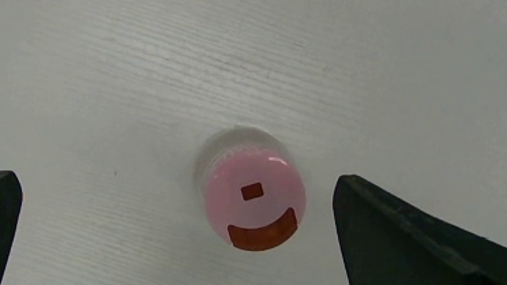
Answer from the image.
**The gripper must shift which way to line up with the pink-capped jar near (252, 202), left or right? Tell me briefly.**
For the pink-capped jar near (252, 202), it's right.

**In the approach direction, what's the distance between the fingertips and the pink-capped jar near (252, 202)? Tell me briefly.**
0.043 m or so.

